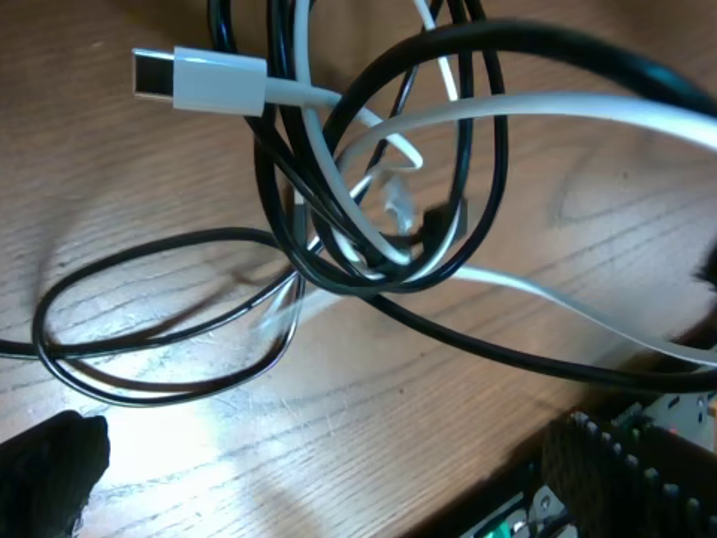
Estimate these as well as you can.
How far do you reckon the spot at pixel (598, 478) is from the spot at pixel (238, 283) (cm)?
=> 18.0 cm.
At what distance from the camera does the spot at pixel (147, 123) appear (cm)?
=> 19.8 cm.
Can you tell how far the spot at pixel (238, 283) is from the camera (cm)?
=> 23.3 cm.
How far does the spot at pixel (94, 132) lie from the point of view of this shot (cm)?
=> 18.9 cm.
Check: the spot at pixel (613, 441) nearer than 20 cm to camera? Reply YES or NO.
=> YES.
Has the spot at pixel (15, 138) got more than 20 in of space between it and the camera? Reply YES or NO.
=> NO.
